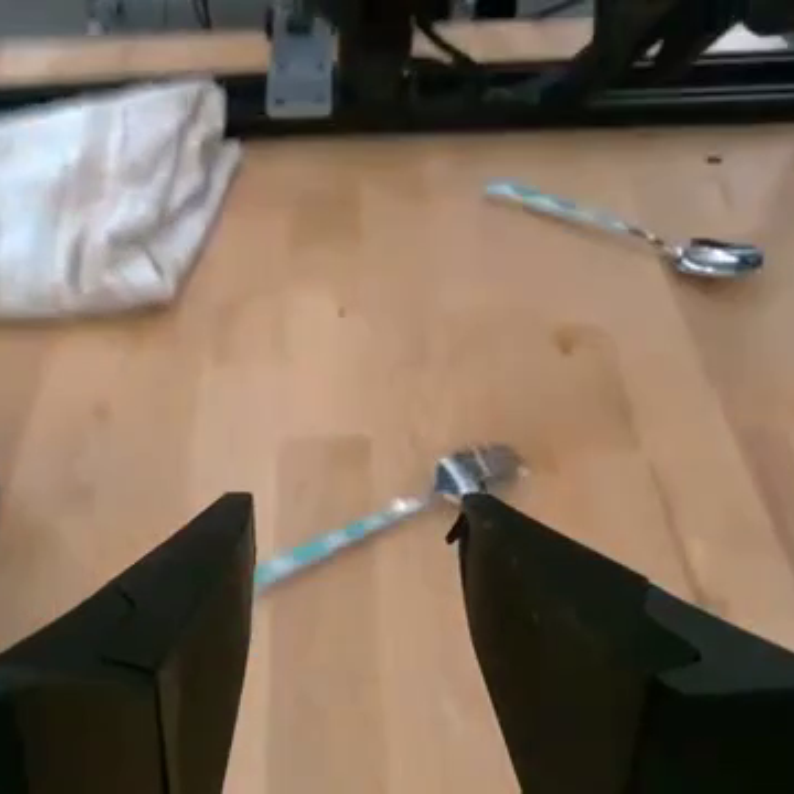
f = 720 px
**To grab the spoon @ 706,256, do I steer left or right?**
right

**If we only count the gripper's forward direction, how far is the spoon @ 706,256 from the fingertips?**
Around 34.3 cm to go.

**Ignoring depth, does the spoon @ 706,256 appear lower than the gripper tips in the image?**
Nope.

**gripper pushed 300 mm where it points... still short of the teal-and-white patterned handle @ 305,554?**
nope

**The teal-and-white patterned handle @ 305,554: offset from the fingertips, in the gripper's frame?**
It's 0.8 cm left, 12.5 cm down and 19.4 cm forward.

